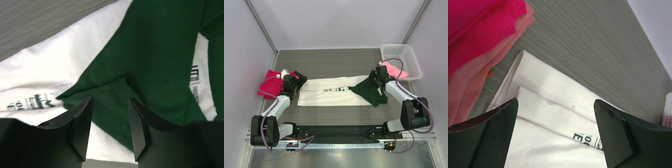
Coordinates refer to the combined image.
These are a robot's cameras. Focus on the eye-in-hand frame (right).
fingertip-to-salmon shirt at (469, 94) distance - 105 mm
